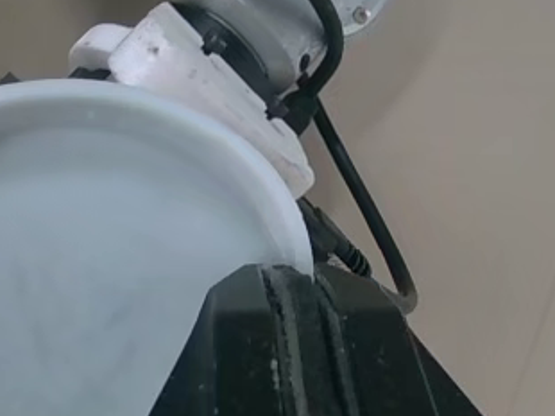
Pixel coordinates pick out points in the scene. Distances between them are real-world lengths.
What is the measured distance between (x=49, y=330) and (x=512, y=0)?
12.77 inches

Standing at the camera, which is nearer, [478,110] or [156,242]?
[156,242]

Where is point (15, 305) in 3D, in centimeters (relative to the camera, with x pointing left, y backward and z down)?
(4.0, -10.2, 1.5)

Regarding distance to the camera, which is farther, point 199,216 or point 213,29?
point 213,29

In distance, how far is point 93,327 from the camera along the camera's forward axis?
0.345 ft

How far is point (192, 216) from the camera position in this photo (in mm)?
107

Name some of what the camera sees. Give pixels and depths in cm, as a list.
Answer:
- white lid (15,364): 10.1 cm

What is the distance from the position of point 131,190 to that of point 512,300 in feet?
0.847

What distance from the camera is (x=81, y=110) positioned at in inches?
3.93

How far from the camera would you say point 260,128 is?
0.603ft

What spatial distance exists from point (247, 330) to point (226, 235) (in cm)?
3.7

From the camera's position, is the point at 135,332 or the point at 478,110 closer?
the point at 135,332

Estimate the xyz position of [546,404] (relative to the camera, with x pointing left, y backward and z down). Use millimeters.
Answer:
(-123, -326, 90)

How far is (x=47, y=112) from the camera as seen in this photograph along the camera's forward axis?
9.9 centimetres

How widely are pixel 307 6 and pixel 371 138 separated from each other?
0.097 m

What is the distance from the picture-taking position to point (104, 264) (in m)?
0.106

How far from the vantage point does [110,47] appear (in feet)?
0.562

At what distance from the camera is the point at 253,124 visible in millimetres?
182
